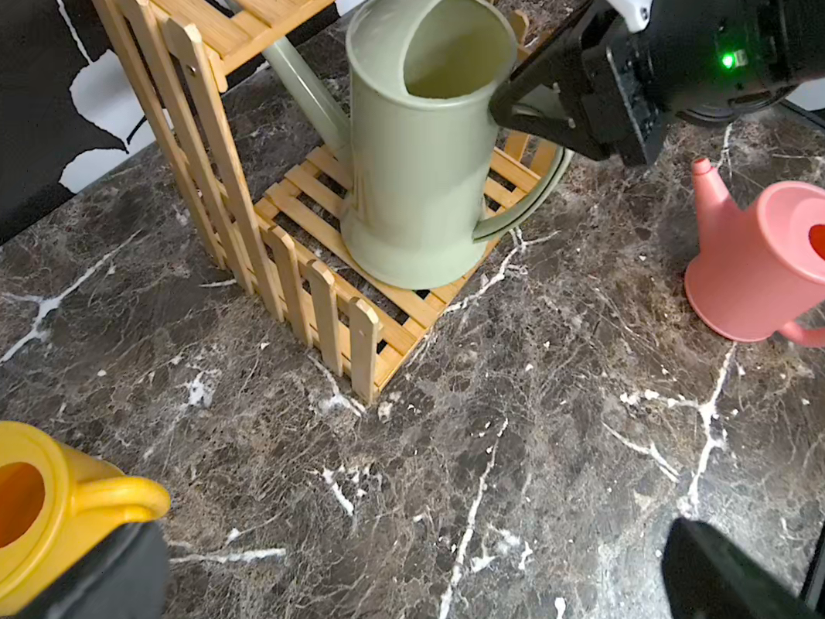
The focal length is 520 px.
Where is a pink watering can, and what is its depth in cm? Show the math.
Position in the image: (788, 251)
Opposite edges: (782, 334), (794, 182)
Size in pixels = √((794 − 782)² + (334 − 182)²) = 152 px
Physical size ≈ 13.1 cm
Distance = focal length × physical size / size in pixels = 520 × 13.1 / 152 = 44.8 cm
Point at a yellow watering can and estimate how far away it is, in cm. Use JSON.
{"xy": [4, 503], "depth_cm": 30.5}
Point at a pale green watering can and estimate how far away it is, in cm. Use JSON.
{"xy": [432, 45], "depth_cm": 37.5}
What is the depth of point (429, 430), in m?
0.441
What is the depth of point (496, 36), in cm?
35.5
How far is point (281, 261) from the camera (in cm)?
35.5
